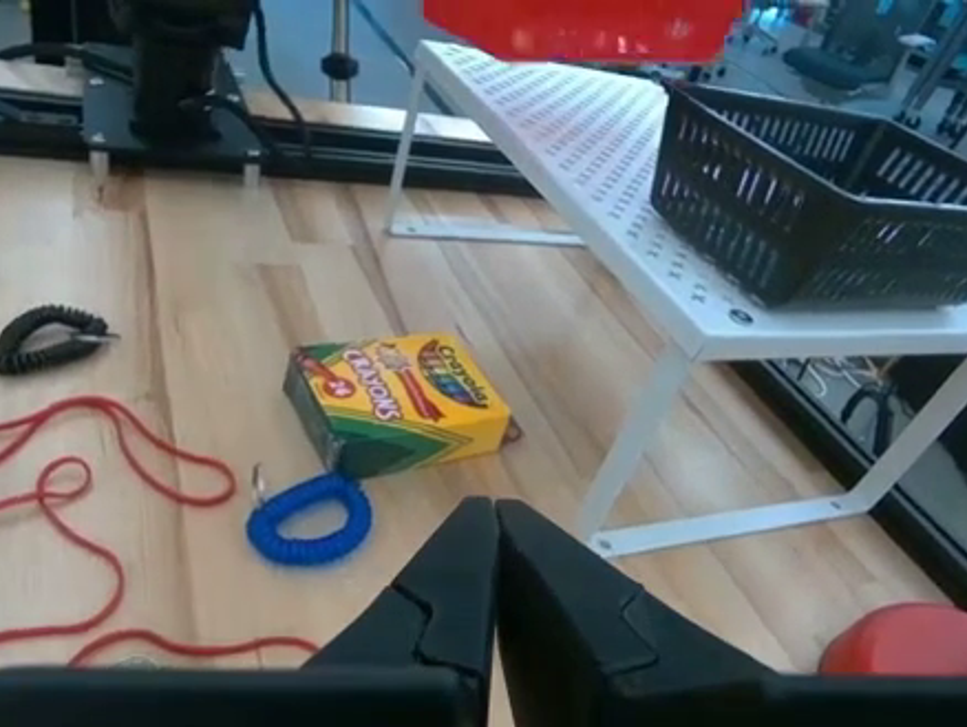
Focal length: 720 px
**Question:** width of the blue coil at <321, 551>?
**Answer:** 54 mm.

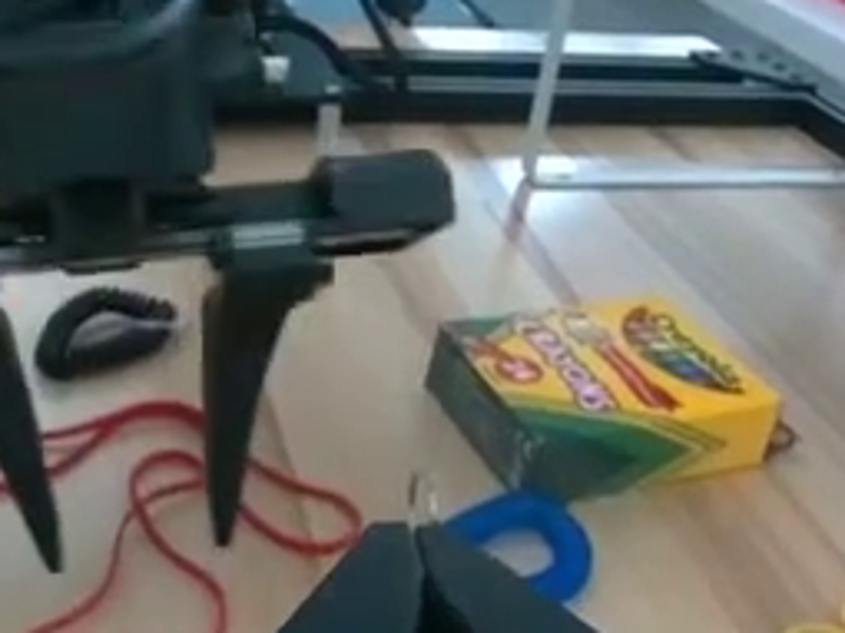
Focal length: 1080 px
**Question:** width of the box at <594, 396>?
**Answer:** 105 mm.

